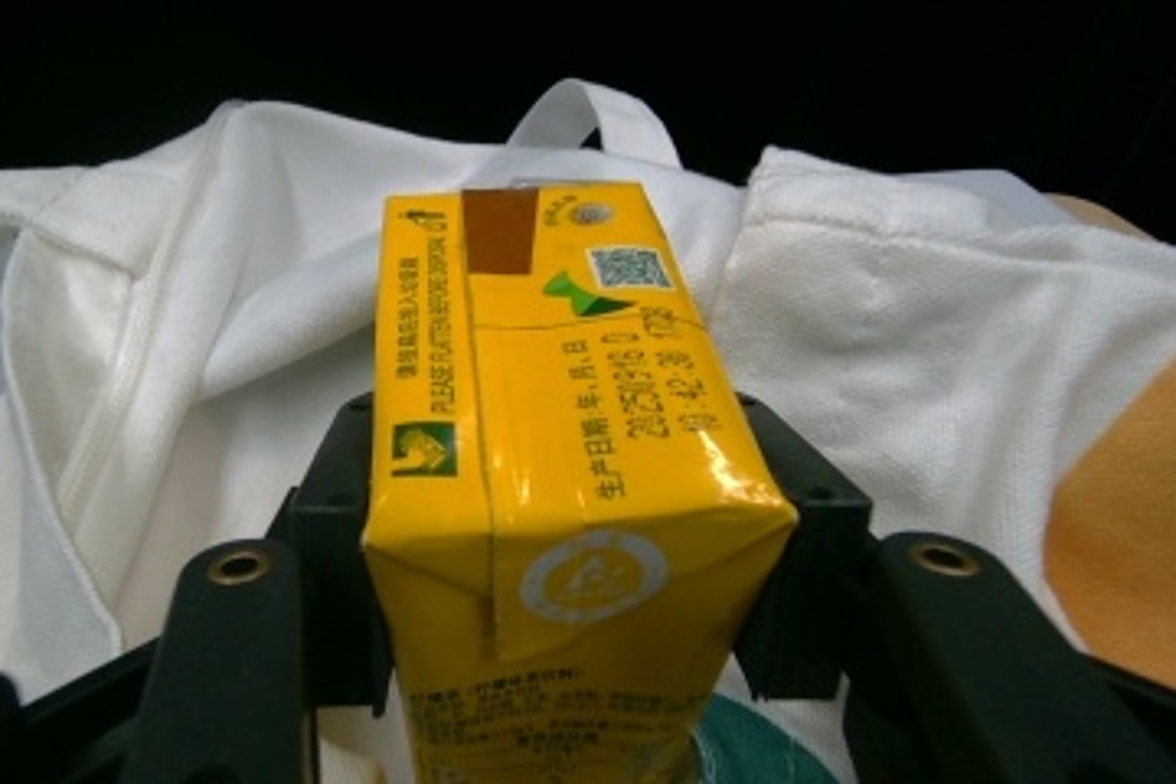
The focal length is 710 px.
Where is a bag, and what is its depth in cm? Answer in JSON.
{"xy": [86, 328], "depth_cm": 13.6}
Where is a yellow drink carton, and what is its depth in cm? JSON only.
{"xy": [579, 524], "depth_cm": 5.8}
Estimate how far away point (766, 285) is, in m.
0.112
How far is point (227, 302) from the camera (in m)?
0.149
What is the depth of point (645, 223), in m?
0.084
